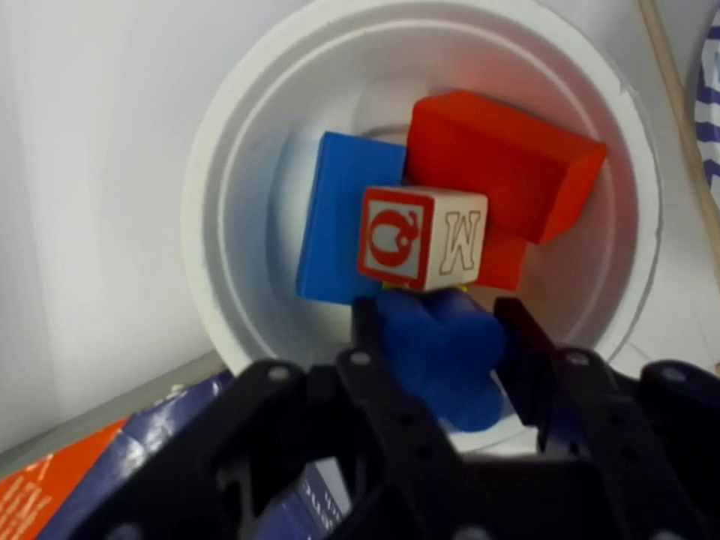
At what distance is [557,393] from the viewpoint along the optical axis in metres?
0.115

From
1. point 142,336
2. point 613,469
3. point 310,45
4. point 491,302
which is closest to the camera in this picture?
point 613,469

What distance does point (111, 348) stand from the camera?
24.7 cm

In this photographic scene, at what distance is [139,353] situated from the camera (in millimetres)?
248

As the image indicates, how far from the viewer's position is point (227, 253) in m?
0.199

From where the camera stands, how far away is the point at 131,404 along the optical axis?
0.744ft

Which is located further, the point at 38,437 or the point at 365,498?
the point at 38,437

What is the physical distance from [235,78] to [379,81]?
0.212ft

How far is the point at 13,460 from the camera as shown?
0.747 ft

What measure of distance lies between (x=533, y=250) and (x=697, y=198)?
0.085 metres

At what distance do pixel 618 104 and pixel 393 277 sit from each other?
0.091m

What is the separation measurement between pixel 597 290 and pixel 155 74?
19.6 cm

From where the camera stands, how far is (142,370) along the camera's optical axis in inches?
9.79

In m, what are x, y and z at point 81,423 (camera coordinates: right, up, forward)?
(-0.122, -0.067, 0.236)

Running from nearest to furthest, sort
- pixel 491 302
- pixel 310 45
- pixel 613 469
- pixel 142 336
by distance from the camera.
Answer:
pixel 613 469
pixel 310 45
pixel 491 302
pixel 142 336

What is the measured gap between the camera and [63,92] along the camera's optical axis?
0.229m

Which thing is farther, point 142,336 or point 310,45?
point 142,336

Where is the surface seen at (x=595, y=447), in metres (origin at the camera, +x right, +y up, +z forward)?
(0.038, -0.029, 0.092)

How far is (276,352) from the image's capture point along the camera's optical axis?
20.2 centimetres

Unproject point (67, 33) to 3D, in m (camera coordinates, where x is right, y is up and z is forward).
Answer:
(-0.123, 0.099, 0.226)

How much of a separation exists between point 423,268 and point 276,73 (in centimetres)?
8.1

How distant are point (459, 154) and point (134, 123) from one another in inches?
5.44
